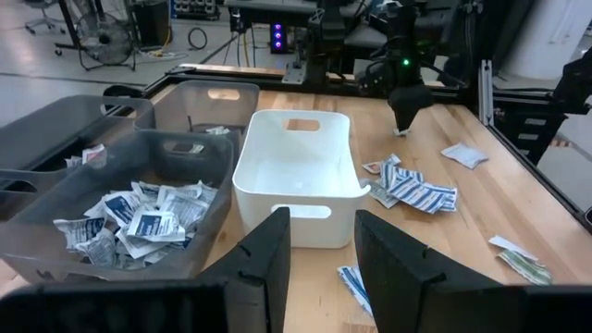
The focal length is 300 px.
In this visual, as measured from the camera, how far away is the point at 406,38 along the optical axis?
0.443 meters

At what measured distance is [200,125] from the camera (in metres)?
0.533

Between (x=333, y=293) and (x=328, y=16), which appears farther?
(x=328, y=16)

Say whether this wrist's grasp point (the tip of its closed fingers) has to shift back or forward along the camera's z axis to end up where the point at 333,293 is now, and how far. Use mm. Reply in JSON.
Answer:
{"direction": "forward", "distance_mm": 162}

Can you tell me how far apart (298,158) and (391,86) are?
0.596ft

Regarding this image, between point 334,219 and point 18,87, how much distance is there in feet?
12.165

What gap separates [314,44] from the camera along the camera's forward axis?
2.052 feet

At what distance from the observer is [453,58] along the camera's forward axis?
675 millimetres

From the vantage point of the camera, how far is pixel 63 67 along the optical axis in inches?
124.92

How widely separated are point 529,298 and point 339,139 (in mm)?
405

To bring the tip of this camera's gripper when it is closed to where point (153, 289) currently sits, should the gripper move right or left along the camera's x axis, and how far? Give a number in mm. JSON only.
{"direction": "left", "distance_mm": 27}

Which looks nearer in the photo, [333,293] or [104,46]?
[333,293]

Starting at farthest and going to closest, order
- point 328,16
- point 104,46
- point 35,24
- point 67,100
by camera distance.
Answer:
point 35,24 > point 104,46 > point 328,16 > point 67,100

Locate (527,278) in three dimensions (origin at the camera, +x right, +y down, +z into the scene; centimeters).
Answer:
(21.6, 10.3, 27.9)

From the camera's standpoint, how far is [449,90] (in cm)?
62.8

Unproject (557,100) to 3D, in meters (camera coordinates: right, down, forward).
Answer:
(0.593, -0.158, 0.679)

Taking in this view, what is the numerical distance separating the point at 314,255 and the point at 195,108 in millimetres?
366

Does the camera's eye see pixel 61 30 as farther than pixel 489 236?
Yes

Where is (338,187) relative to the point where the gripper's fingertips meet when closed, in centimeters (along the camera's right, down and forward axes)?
(4.0, 0.4, 27.0)

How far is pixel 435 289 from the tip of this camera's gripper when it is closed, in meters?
0.055

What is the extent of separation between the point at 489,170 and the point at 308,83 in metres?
0.378

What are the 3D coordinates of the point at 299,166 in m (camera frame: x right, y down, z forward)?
(0.001, -0.005, 0.413)

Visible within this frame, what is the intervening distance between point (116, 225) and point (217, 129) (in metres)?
0.229

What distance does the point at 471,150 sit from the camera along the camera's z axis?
44.0 cm

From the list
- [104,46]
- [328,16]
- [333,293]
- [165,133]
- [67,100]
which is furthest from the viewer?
[104,46]

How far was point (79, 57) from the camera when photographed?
3374 millimetres

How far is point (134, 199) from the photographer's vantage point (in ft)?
0.996
